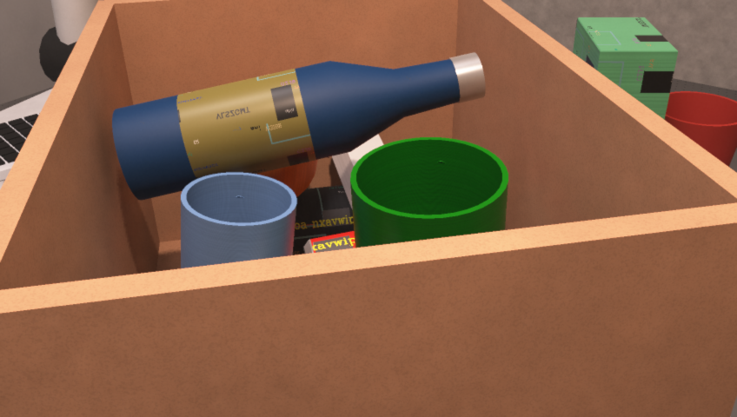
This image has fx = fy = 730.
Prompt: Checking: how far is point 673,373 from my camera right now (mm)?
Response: 303 mm

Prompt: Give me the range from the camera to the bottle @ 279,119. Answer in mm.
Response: 441 mm

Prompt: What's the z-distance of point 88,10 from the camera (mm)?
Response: 692 mm

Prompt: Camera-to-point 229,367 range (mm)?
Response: 257 mm

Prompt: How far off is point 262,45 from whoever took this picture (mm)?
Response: 595 mm

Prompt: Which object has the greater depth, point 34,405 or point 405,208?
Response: point 405,208

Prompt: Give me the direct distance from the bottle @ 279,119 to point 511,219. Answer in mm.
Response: 196 mm

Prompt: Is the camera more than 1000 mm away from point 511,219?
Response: no

